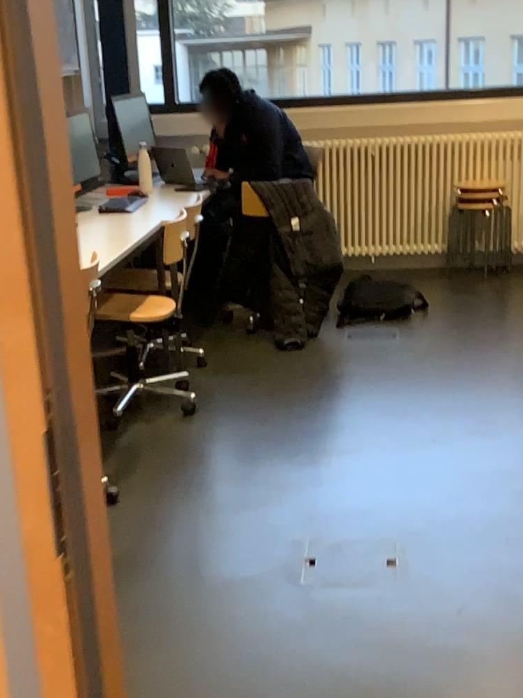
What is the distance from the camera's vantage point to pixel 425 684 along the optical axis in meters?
2.58

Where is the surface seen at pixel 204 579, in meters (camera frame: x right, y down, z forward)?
(-0.17, 0.67, 3.20)

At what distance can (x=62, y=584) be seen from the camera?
1197mm

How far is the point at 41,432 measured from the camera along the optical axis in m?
1.15

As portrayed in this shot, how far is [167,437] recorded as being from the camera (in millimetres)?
4346

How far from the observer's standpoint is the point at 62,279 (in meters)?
1.15

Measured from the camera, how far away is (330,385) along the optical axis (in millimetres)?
4895

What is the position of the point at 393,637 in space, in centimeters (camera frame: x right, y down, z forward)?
(34, 73, 281)

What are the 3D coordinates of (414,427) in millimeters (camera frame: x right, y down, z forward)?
(593, 303, 4329)

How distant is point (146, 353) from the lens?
485 cm

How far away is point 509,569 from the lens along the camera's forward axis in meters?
3.14

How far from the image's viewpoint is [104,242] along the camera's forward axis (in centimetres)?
443
